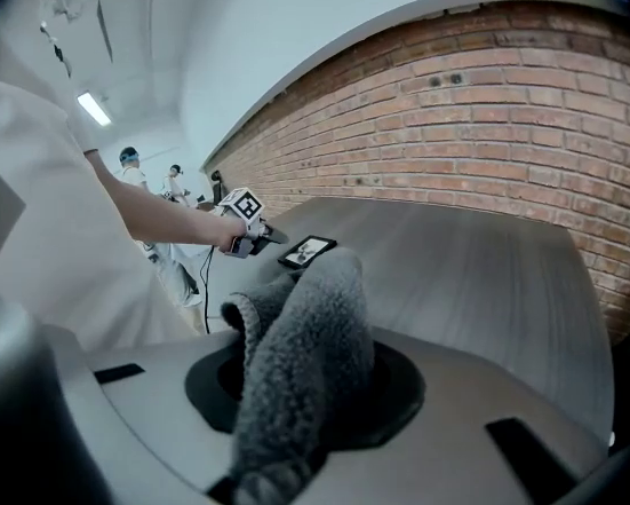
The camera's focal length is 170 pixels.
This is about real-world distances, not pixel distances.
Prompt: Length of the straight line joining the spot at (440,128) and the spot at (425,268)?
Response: The distance separating the spot at (440,128) and the spot at (425,268) is roughly 19.5 in.

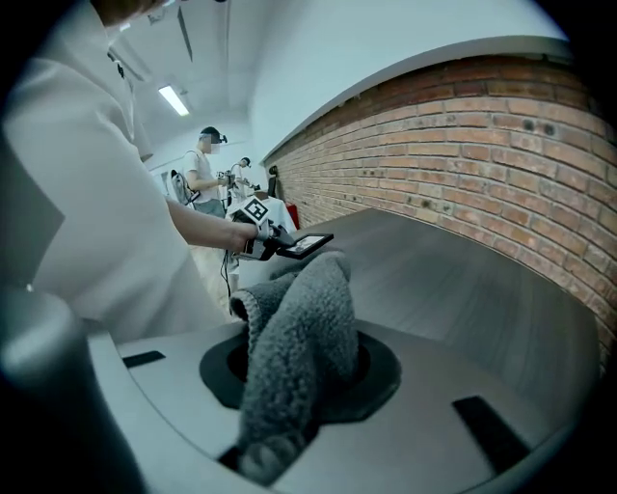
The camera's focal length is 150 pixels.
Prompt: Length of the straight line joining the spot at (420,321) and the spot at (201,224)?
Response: The distance separating the spot at (420,321) and the spot at (201,224) is roughly 20.0 in.

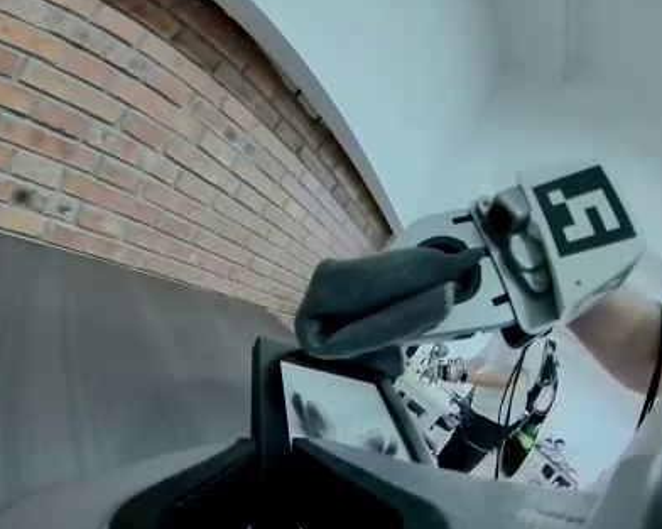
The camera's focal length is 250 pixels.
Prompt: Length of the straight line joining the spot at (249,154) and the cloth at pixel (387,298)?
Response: The distance separating the spot at (249,154) and the cloth at pixel (387,298) is roughly 28.1 in.

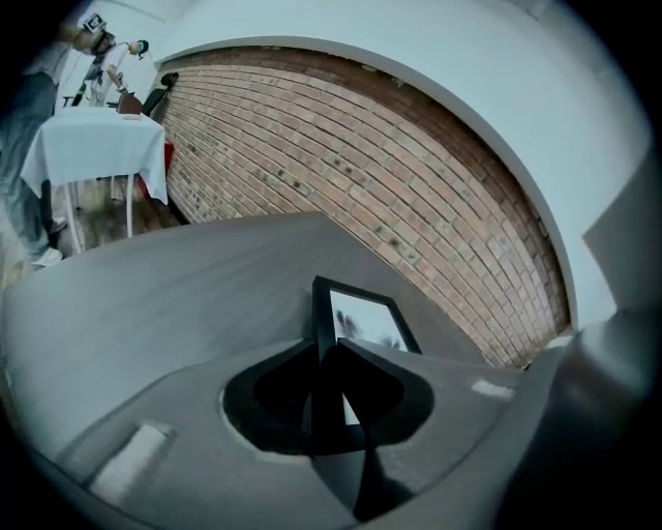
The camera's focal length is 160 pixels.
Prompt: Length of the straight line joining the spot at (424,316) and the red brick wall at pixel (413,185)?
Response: The distance separating the spot at (424,316) and the red brick wall at pixel (413,185) is roughly 19.7 in.

